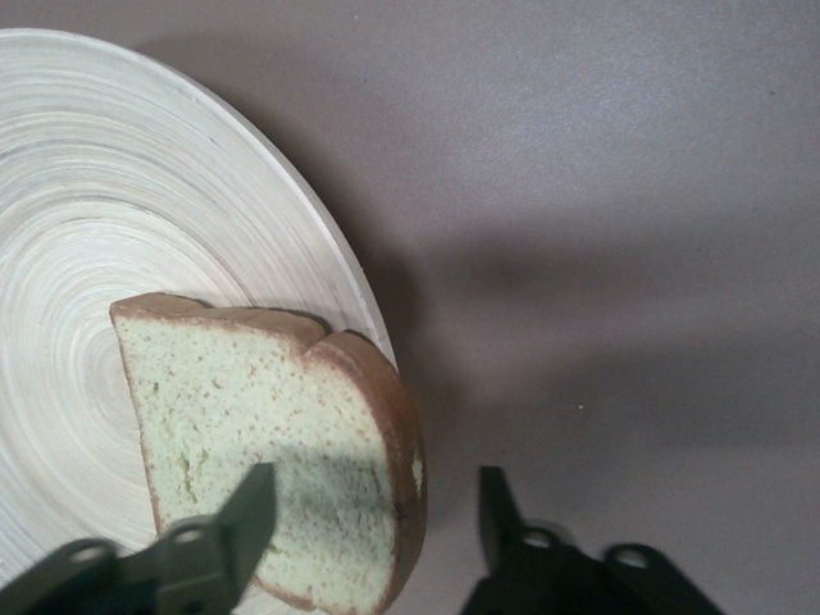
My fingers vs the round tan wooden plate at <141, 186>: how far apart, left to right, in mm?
99 mm left

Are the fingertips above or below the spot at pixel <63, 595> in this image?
above

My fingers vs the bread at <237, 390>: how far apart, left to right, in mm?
52 mm left

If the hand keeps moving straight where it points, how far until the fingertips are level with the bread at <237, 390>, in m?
0.019 m

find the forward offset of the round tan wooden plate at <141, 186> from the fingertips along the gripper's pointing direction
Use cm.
5.0 cm

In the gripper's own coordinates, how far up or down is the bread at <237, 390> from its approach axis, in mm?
29 mm up

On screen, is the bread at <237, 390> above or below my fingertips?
above

